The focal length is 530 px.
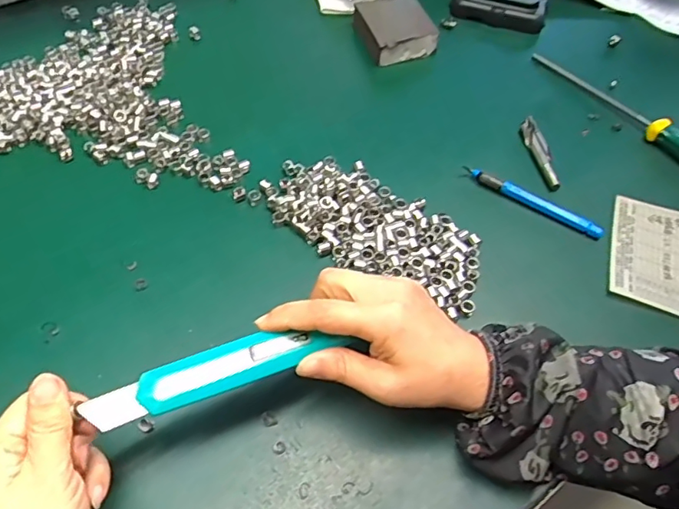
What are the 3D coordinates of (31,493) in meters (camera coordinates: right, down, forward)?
(-0.139, 0.108, 0.242)

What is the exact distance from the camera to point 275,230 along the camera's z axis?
433mm

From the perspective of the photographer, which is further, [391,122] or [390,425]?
[391,122]

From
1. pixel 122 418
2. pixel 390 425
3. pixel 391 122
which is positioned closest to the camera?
pixel 122 418

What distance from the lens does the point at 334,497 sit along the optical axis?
319 millimetres

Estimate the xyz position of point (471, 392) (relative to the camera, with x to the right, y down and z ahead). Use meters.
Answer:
(0.075, 0.078, 0.297)

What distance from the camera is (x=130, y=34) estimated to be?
0.55 metres

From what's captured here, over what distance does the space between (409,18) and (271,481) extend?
18.79 inches

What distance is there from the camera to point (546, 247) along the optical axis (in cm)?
44.3

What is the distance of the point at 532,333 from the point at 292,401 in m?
0.16

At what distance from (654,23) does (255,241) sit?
21.90 inches

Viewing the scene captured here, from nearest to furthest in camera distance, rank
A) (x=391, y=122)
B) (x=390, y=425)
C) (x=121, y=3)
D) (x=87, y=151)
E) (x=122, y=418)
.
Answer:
(x=122, y=418), (x=390, y=425), (x=87, y=151), (x=391, y=122), (x=121, y=3)

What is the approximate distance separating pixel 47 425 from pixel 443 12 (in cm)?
58.7

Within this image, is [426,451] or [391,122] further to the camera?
[391,122]

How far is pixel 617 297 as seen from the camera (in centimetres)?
40.7

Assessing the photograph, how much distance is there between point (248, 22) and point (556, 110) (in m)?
0.35

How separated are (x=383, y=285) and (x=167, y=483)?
177 millimetres

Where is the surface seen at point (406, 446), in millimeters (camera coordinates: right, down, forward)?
(43, 125, 342)

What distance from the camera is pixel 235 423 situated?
1.120 feet

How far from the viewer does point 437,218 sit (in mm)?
431

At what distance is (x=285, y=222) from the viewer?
1.408 ft

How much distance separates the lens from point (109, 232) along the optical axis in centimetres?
42.1

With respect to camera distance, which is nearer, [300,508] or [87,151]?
[300,508]
